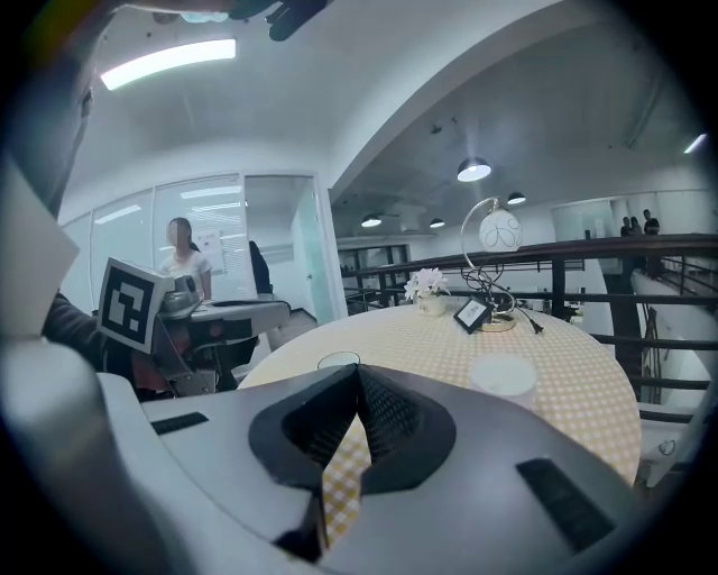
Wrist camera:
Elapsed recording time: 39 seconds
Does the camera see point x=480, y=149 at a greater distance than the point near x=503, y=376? yep
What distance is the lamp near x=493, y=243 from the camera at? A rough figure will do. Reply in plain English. By my estimate, the lamp near x=493, y=243 is 0.4 m from the camera.
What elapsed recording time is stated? 39 seconds
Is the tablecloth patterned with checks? Yes, it is checked.
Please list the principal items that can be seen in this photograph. In view are a round table with a cloth, a table lamp, a pot of flowers, a small framed item, cups, a railing, ceiling lights and several people.
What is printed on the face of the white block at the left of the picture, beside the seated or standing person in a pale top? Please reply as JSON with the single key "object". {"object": "black-and-white square marker"}
